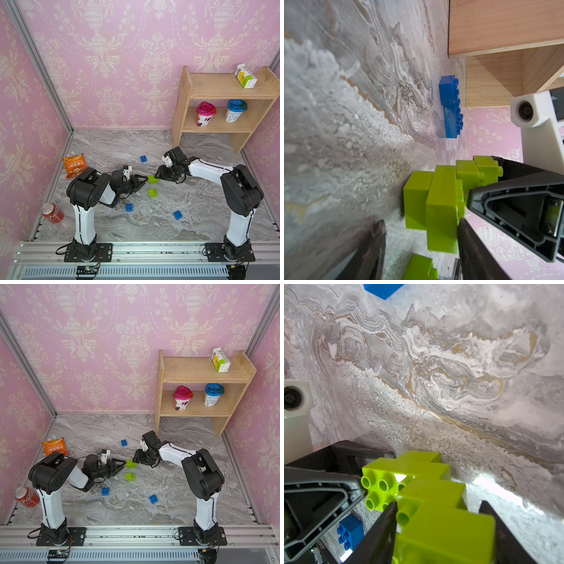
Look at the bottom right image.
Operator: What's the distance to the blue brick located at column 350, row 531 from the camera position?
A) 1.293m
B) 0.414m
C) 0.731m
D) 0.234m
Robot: D
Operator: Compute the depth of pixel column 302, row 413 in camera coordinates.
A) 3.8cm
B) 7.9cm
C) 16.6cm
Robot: C
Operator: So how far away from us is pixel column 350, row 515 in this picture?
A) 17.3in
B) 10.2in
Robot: B
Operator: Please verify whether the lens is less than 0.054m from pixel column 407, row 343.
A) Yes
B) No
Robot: B
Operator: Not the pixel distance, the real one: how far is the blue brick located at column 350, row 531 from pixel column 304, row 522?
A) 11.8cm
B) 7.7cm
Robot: A
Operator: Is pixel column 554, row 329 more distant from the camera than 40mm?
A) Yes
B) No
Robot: A
